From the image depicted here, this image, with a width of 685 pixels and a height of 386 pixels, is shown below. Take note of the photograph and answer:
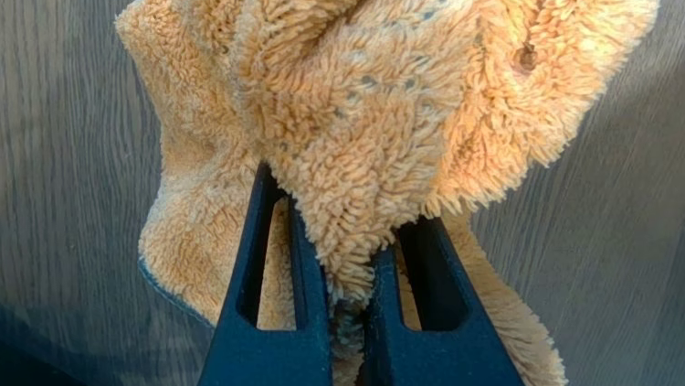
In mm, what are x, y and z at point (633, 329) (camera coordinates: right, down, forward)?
(260, 123, 561)

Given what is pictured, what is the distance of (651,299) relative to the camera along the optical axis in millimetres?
547

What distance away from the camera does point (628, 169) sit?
0.483m

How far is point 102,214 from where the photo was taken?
1.445 ft

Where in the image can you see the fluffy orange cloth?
[393,37]

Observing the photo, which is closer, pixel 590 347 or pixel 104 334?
pixel 104 334

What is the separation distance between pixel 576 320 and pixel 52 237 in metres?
0.456

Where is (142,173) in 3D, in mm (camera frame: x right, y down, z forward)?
(-153, -15, 428)

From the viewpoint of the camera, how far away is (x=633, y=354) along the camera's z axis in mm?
575

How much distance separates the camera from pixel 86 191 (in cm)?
43.0

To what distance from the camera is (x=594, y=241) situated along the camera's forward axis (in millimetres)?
510

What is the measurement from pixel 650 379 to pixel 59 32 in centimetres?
60.4

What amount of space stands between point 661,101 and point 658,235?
121 millimetres

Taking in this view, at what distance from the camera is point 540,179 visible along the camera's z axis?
0.476 metres

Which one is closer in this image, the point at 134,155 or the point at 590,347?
the point at 134,155

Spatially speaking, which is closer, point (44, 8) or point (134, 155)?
point (44, 8)

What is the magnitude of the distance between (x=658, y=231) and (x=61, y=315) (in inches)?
20.00

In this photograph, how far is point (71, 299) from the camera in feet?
1.549
